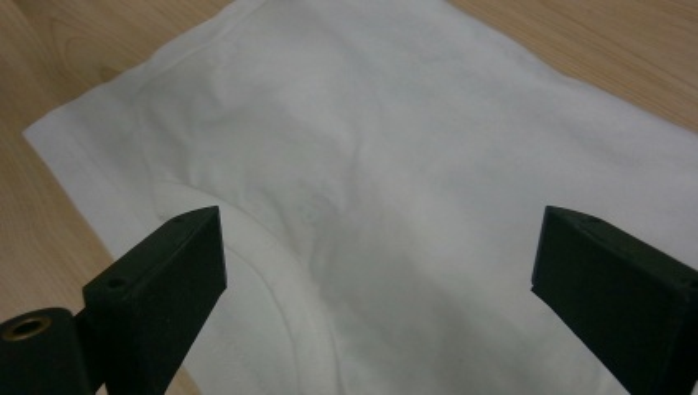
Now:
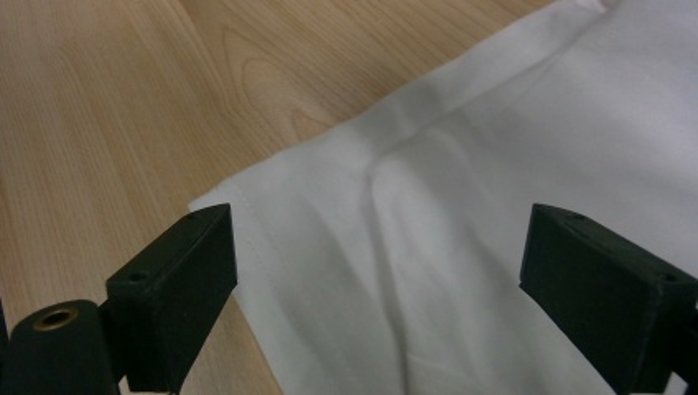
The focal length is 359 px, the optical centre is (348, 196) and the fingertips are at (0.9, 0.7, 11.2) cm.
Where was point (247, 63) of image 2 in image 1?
[70, 41]
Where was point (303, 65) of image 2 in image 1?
[112, 37]
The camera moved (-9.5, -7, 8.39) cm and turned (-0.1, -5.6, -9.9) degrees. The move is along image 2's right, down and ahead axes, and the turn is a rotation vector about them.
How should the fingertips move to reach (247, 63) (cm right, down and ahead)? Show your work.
Match in image 1: (70, 41)
Lens distortion: small
Without the rotation = (70, 41) rotated by (0.1, 5.6, 9.9) degrees = (150, 10)
Parallax in x = 150 − 247 = -97 px
Pixels from centre = 150 − 348 = -198 px
Depth = (focal length × move right − pixels from centre × move ahead) ÷ parallax = (359 × (-9.5) − (-198) × 8.39) ÷ (-97) = (-3410.5 − (-1661.22)) ÷ (-97) = -1749.28 ÷ (-97) = 18.0 cm
Right of the camera = (x − centre x) × depth ÷ focal length = (247 − 348) × 18.0 ÷ 359 = -5.1 cm
Down from the camera = (y − centre y) × depth ÷ focal length = (63 − 196) × 18.0 ÷ 359 = -6.7 cm
Offset = (right, down, depth) − fingertips = (-5.1, -6.7, 18.0) − (0.9, 0.7, 11.2) = (-6.0, -7.4, 6.8) cm
Between the fingers? no
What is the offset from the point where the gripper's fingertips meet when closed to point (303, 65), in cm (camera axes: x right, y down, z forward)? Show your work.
Match in image 1: (112, 37)
Lens distortion: small
Without the rotation = (112, 37) rotated by (0.1, 5.6, 9.9) degrees = (188, 11)
Parallax in x = 188 − 303 = -115 px
Pixels from centre = 188 − 348 = -160 px
Depth = (focal length × move right − pixels from centre × move ahead) ÷ parallax = (359 × (-9.5) − (-160) × 8.39) ÷ (-115) = (-3410.5 − (-1342.4)) ÷ (-115) = -2068.1 ÷ (-115) = 18.0 cm
Right of the camera = (x − centre x) × depth ÷ focal length = (303 − 348) × 18.0 ÷ 359 = -2.3 cm
Down from the camera = (y − centre y) × depth ÷ focal length = (65 − 196) × 18.0 ÷ 359 = -6.6 cm
Offset = (right, down, depth) − fingertips = (-2.3, -6.6, 18.0) − (0.9, 0.7, 11.2) = (-3.2, -7.3, 6.8) cm
Between the fingers? no
